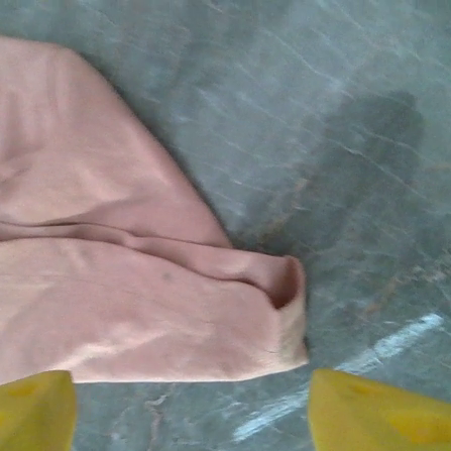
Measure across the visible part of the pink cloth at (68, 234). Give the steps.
Actual span ≈ 15.5 cm
Edges: (46, 44), (86, 381)
Span in pixels = √((86 − 46)² + (381 − 44)²) = 339 px
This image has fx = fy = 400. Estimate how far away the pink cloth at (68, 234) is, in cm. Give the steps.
Depth = focal length × actual span / span in pixels = 400 × 15.5 / 339 = 18.3 cm
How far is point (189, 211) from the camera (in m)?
0.155
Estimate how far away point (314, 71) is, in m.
0.131
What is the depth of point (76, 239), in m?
0.170
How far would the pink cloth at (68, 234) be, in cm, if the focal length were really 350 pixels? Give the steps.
Depth = focal length × actual span / span in pixels = 350 × 15.5 / 339 = 16.0 cm
